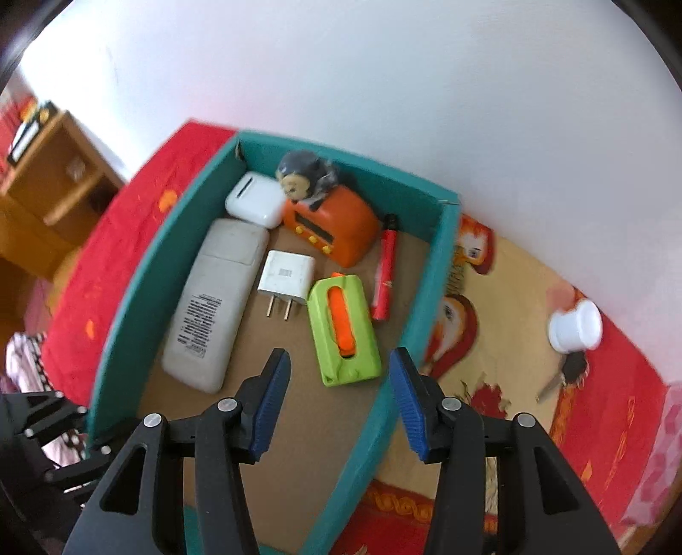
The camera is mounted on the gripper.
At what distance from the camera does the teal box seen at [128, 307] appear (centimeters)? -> I'd say 13.5 centimeters.
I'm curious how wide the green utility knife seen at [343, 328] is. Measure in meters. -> Best guess: 0.039 meters.
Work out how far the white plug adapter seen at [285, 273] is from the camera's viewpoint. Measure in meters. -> Its depth is about 0.177 meters.
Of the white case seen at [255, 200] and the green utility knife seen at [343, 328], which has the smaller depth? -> The closer one is the green utility knife.
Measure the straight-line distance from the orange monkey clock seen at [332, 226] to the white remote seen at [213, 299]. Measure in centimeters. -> Straight line: 9.9 centimeters.
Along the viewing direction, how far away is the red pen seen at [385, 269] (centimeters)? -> Roughly 18.1 centimeters from the viewpoint.
